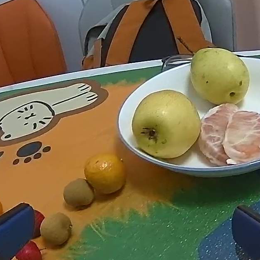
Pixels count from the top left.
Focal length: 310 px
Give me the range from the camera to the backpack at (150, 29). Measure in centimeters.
The camera is 74.9 cm from the backpack at (150, 29).
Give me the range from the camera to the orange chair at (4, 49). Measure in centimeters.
The camera is 111.6 cm from the orange chair at (4, 49).
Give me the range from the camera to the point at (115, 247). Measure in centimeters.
The camera is 23.5 cm from the point at (115, 247).
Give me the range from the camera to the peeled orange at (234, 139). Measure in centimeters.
The camera is 24.5 cm from the peeled orange at (234, 139).
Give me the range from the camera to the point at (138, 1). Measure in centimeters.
The camera is 80.5 cm from the point at (138, 1).
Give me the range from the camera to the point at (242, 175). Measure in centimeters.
The camera is 26.0 cm from the point at (242, 175).
